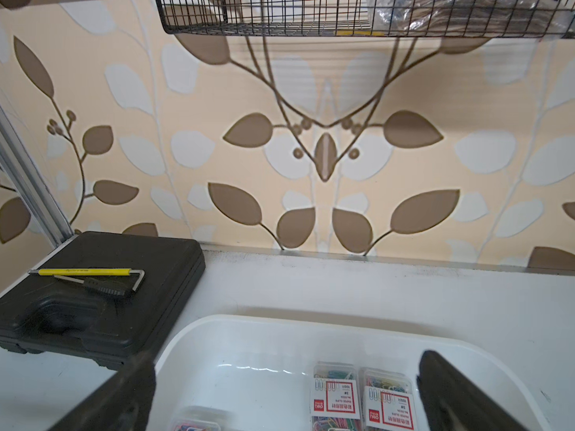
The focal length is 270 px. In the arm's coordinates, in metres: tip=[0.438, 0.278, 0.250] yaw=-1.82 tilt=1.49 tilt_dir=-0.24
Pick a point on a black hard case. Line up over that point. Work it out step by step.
Black hard case: at (95, 301)
Where the gripper would land: below the image
Error right in the image ~ -0.273 m
Error up in the image ~ 0.199 m
Image right, in the arm's axes = (cos(yaw), sin(yaw)) = (cos(-1.82), sin(-1.82)) = (-0.247, -0.969)
Image up, in the arm's axes = (-sin(yaw), cos(yaw)) = (0.969, -0.247)
Move = error right * image right + error up * image up = -0.273 * (-0.247, -0.969) + 0.199 * (0.969, -0.247) = (0.260, 0.215) m
Target = tip + move = (0.438, 0.278) + (0.260, 0.215) = (0.698, 0.493) m
Length of the move = sqrt(0.260**2 + 0.215**2) = 0.337 m
Lined up to begin with (within 0.02 m)? 0.337 >= 0.02, so no
